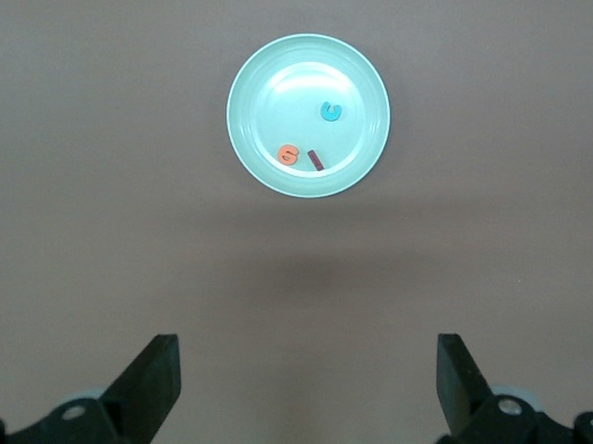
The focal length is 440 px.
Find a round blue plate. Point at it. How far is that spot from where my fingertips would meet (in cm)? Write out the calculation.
Where the fingertips would meet: pixel (309, 343), depth ≈ 16.4 cm
Round blue plate: pixel (282, 89), depth ≈ 54.2 cm
Ahead = object depth − fingertip depth = 54.2 − 16.4 = 37.8 cm
Right of the fingertips ≈ -5.8 cm
Down from the fingertips ≈ -17.2 cm
Straight-line distance = √(ahead² + right² + down²) = √(37.8² + (-5.8)² + (-17.2)²) = 41.9 cm
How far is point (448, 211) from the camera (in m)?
0.572
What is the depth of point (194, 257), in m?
0.579
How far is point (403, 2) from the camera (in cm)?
53.4
